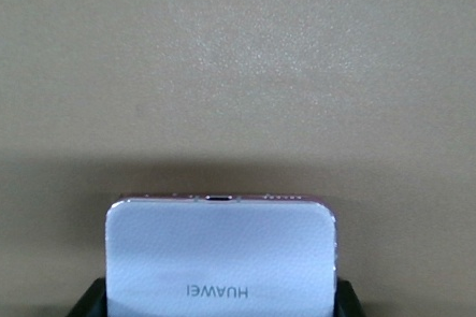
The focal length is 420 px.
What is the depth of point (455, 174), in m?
0.150
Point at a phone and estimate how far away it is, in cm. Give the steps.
Location: (221, 279)
Endpoints: (107, 292), (334, 292)
Span in the image = 334 − 107 = 227 px
Actual span ≈ 6.9 cm
Depth = focal length × actual span / span in the image = 420 × 6.9 / 227 = 12.8 cm
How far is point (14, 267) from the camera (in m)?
0.146
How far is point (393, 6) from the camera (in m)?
0.148
